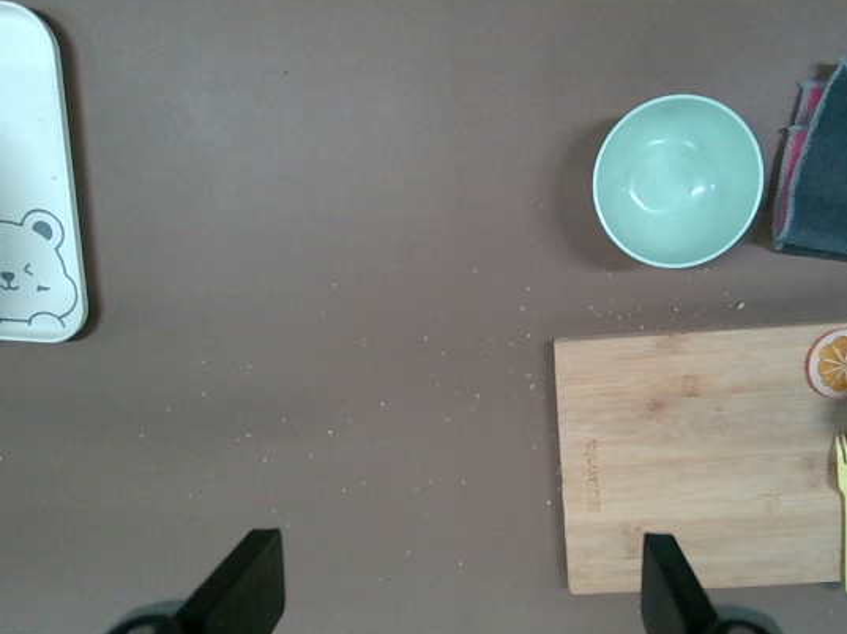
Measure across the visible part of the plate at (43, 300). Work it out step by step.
True size ~ 25.6 cm
Edges: (43, 22), (43, 341)
Apparent size = 341 - 22 = 319 px
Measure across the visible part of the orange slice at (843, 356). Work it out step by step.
True size ~ 5.6 cm
Edges: (843, 330), (843, 398)
Apparent size = 398 - 330 = 68 px
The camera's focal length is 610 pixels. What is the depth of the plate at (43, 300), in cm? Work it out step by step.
Depth = focal length * true size / apparent size = 610 * 25.6 / 319 = 49.0 cm
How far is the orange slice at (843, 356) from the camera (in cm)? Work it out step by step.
Depth = focal length * true size / apparent size = 610 * 5.6 / 68 = 50.2 cm
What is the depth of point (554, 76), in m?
0.464
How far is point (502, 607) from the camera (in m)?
0.572
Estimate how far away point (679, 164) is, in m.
0.461
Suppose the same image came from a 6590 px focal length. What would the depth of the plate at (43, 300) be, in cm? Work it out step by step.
Depth = focal length * true size / apparent size = 6590 * 25.6 / 319 = 528.9 cm
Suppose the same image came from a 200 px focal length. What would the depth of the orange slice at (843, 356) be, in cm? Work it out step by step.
Depth = focal length * true size / apparent size = 200 * 5.6 / 68 = 16.5 cm
